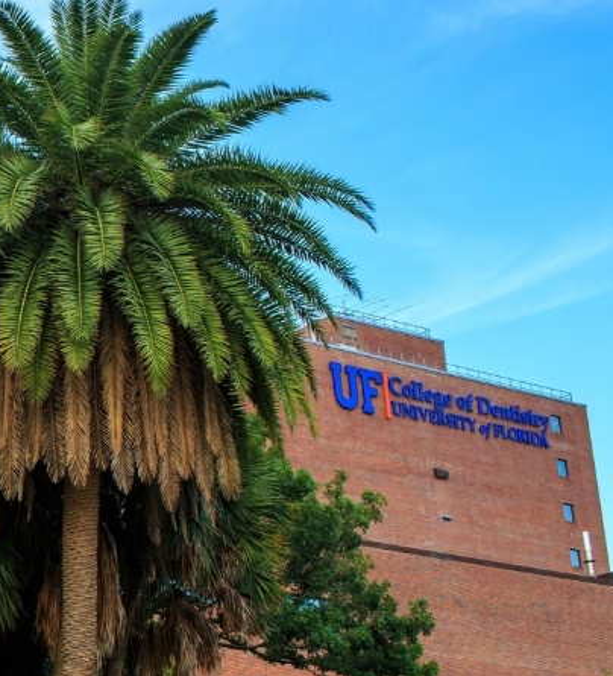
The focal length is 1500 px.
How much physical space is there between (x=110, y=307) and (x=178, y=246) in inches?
48.7

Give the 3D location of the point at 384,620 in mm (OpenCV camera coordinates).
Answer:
(1583, 5719, 30532)

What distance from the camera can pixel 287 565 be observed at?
30.8m

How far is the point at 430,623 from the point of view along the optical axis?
102ft

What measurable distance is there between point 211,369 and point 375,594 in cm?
1255

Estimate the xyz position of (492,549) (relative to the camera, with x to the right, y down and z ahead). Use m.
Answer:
(9.74, 11.05, 79.02)

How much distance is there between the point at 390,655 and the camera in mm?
30629

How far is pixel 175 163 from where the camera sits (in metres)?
21.1

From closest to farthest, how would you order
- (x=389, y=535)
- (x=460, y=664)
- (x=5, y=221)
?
(x=5, y=221)
(x=460, y=664)
(x=389, y=535)

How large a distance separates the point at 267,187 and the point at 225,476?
406cm

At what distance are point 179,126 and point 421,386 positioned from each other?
194 ft

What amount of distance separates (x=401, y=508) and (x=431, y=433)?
17.0 ft

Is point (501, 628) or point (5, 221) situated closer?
point (5, 221)

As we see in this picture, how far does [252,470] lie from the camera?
80.1 ft

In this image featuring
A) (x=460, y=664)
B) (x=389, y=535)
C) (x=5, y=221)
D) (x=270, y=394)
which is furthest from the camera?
(x=389, y=535)

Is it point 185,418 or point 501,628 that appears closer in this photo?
point 185,418

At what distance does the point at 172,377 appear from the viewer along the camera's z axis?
20020 mm

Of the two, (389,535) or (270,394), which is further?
(389,535)

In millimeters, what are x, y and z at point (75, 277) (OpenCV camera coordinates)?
(-2944, -772, 19090)

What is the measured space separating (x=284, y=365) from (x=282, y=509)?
16.5 feet

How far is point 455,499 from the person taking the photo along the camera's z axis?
78170 mm

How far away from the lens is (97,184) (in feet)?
66.3

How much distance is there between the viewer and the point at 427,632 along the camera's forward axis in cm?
3064
